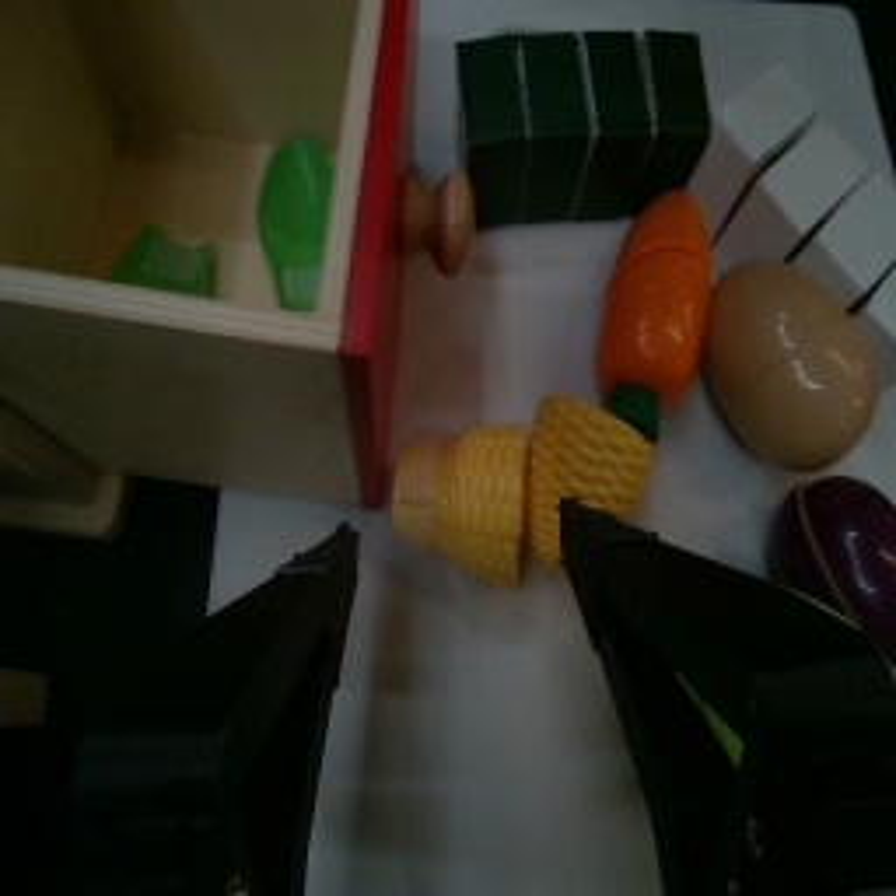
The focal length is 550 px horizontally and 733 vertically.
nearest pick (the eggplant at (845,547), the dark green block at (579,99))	The eggplant
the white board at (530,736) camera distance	167 mm
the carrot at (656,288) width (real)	30 mm
